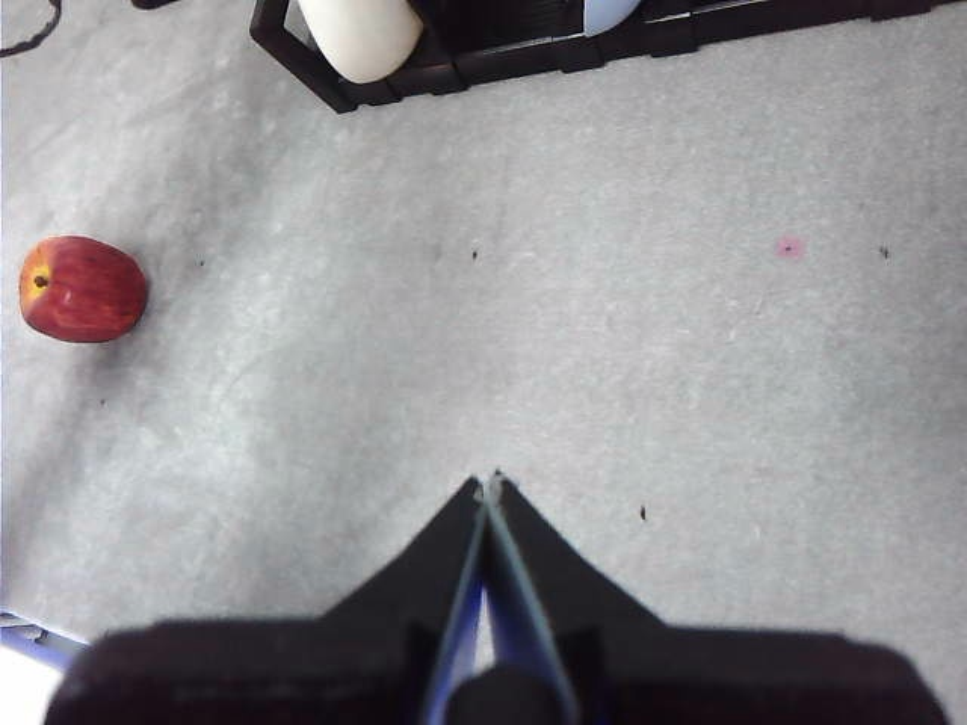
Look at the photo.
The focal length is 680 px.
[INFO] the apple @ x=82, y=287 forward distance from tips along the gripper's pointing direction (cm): 32
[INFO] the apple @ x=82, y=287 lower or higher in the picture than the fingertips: higher
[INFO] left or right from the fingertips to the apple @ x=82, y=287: left
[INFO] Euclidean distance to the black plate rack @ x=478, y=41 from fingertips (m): 0.34
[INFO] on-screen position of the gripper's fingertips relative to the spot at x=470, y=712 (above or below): above
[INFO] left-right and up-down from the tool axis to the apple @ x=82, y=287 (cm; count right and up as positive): -27, -4
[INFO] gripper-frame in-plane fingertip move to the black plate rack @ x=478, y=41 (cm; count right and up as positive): -1, 10
